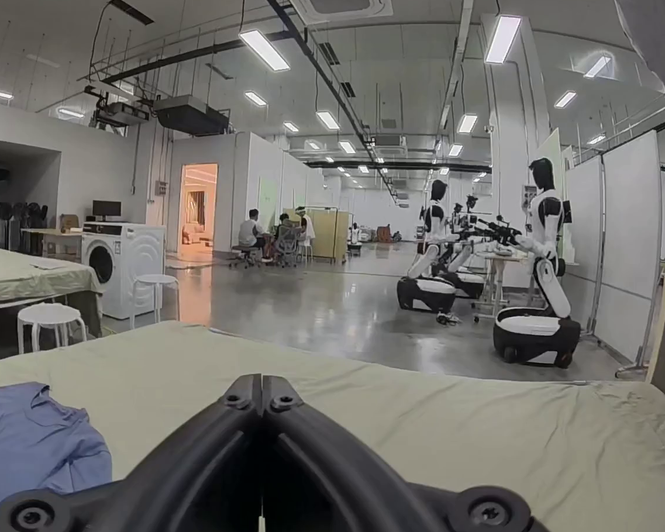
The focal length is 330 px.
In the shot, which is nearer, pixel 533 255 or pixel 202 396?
pixel 202 396

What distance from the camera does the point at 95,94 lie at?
5.355 metres

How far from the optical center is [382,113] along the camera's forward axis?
347.08 inches

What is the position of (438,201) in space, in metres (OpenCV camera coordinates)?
(1.333, -0.768, 3.997)

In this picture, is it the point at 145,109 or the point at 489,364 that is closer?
the point at 489,364

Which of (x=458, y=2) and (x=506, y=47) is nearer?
(x=506, y=47)

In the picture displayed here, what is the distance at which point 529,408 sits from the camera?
79.3 centimetres

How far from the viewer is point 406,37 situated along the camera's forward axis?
6.141m

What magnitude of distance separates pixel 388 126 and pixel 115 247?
842.9cm

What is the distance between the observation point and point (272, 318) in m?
3.491

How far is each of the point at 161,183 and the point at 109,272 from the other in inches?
239.86

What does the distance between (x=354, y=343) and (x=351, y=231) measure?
18.424ft

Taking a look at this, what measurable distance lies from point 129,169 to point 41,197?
2.429 metres

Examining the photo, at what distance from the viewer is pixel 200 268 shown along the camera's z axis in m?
6.200

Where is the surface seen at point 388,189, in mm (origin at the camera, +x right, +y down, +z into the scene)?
(1460, -1923, 8347)

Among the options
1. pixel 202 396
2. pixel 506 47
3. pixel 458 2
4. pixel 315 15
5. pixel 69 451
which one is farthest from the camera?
pixel 458 2

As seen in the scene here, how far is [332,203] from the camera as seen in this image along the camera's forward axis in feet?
28.491

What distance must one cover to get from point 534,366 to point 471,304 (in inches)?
89.24

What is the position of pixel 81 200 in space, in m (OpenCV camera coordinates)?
(-5.552, -1.416, 5.857)

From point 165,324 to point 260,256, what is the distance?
5935 mm

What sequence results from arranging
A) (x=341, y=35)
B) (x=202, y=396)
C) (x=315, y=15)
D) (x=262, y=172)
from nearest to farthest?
(x=202, y=396) < (x=315, y=15) < (x=341, y=35) < (x=262, y=172)

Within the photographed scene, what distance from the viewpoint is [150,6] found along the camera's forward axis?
4523 mm

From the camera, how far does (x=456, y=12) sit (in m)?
5.168
